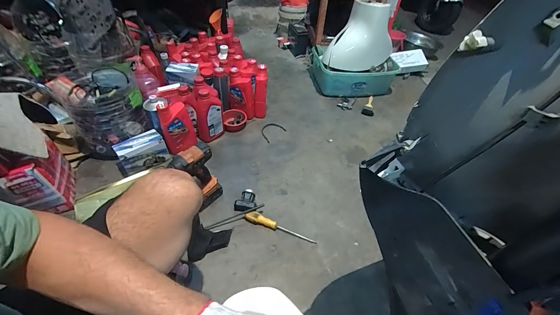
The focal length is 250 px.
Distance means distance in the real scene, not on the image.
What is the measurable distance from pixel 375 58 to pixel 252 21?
1.15 metres

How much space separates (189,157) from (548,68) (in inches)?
28.77

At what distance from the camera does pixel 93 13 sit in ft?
3.37

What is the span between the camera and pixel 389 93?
1543mm

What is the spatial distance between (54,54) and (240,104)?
86.9cm

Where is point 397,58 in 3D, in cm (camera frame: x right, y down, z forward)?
(79.3, -66.6, 170.5)

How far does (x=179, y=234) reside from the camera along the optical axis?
43.4 centimetres

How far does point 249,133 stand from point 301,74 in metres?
0.64

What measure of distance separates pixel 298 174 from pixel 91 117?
79.1 cm

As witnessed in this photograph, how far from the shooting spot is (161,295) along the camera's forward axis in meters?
0.28

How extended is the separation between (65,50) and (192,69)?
58.3cm

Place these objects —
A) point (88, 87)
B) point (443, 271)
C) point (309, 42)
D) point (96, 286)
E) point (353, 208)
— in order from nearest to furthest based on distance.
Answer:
point (96, 286)
point (443, 271)
point (353, 208)
point (88, 87)
point (309, 42)

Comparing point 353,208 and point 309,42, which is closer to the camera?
point 353,208

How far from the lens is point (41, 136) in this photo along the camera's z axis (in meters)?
0.77

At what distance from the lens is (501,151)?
32.4cm

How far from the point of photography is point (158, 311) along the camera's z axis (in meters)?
0.28

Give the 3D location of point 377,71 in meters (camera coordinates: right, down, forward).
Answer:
(0.532, -0.469, 1.377)

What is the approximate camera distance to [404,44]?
186.9 centimetres

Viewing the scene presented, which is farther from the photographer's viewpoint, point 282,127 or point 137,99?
point 282,127

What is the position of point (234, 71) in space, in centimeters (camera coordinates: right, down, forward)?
(-20.6, -38.9, 114.6)

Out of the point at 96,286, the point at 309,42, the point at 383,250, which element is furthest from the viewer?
the point at 309,42

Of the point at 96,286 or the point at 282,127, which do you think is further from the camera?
the point at 282,127

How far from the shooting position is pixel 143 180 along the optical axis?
0.42 metres
